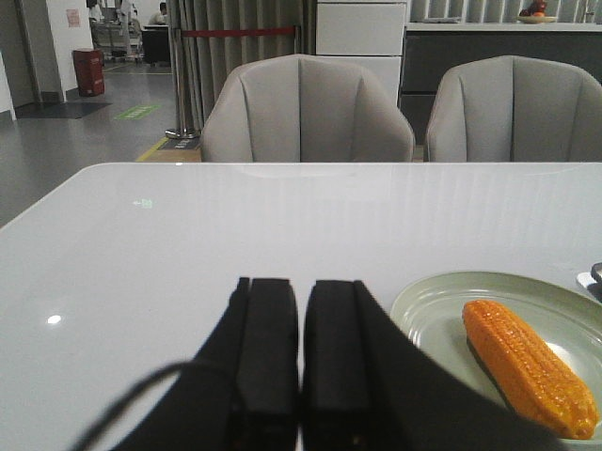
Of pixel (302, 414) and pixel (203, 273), pixel (302, 414) is higher.
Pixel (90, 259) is 0.000 meters above the table.
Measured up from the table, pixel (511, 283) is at 0.026 meters.
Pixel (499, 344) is 0.044 meters above the table.
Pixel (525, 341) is 0.048 meters above the table.
